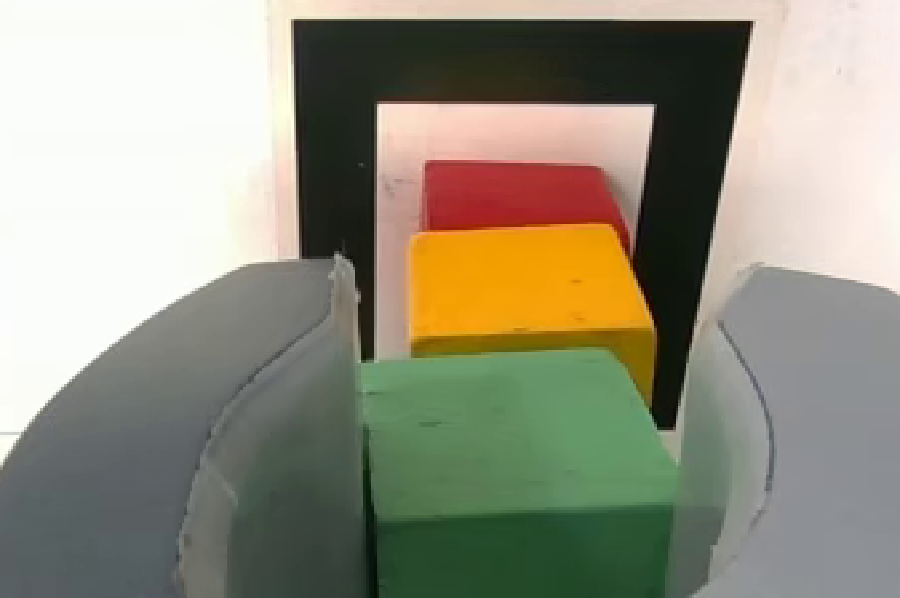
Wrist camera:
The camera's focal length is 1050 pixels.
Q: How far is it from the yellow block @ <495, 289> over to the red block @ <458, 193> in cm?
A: 4.9 cm
